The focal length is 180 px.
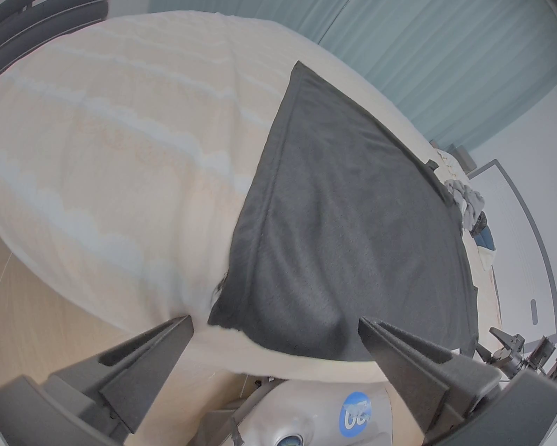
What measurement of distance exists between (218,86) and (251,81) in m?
0.06

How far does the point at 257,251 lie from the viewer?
10.0cm

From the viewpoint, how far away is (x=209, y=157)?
0.11 metres

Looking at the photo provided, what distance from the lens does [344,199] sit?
6.05 inches

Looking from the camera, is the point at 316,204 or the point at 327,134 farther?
the point at 327,134

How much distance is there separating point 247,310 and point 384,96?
124.1 cm

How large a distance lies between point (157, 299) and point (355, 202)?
6.54 inches

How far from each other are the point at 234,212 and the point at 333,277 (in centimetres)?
7.7

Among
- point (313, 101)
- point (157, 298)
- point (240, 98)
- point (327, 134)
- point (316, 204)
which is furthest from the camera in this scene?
point (313, 101)

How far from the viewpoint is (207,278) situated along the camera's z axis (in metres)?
0.09

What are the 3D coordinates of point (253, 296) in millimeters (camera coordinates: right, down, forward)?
(-13, 39, 91)

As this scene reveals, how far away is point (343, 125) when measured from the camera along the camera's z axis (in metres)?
0.23

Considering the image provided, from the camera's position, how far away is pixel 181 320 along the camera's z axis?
76mm

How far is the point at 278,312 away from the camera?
0.09 metres

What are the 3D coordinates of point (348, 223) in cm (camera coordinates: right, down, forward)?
(5.7, 0.0, 14.3)

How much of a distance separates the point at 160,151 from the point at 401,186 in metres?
0.30

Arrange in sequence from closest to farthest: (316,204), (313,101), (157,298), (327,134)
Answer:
(157,298) → (316,204) → (327,134) → (313,101)

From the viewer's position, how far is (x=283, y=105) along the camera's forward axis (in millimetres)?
183

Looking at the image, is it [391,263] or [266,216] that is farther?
[391,263]

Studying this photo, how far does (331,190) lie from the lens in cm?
15.0

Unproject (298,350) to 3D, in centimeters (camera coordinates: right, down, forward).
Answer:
(1.3, 7.9, 9.7)

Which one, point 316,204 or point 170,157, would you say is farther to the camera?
point 316,204

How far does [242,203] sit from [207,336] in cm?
8.0
